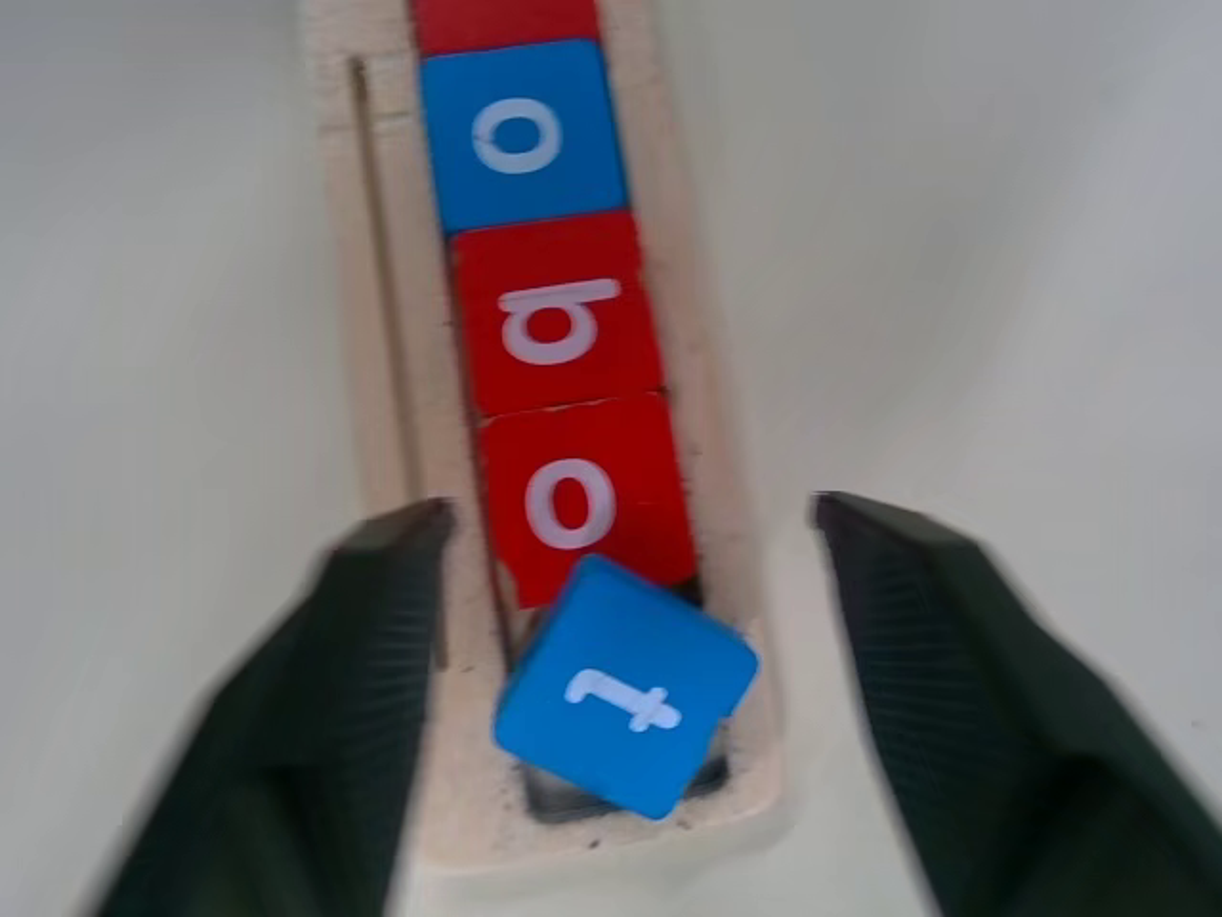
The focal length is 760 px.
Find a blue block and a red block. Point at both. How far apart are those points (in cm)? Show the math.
Blue block: at (617, 698), depth ~ 10.4 cm
Red block: at (583, 482), depth ~ 11.6 cm
Difference in the image plane ~ 3.0 cm
Depth difference = 11.6 - 10.4 = 1.2 cm
Total distance = sqrt(difference in the image plane**2 + depth difference**2) = sqrt(3.0**2 + 1.2**2) = 3.2 cm
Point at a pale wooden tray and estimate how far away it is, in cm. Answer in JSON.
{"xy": [413, 434], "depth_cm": 12.3}
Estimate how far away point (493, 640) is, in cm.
11.9
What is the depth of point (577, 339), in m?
0.119
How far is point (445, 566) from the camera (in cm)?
11.9
